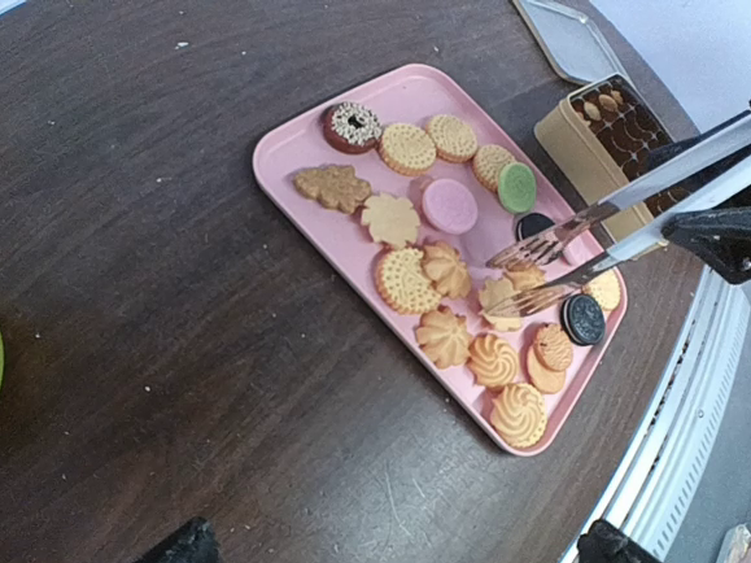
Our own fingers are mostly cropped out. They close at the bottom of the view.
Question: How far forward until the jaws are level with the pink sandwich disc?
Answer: 25.8 cm

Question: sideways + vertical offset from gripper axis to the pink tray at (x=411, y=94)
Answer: Right by 1.0 cm / up by 12.9 cm

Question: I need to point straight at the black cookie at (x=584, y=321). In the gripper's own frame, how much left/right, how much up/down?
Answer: Right by 15.7 cm / down by 5.4 cm

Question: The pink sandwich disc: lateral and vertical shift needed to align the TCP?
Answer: Right by 3.6 cm / up by 3.9 cm

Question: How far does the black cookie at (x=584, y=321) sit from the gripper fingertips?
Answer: 30.8 cm

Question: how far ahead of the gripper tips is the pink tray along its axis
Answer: 34.8 cm

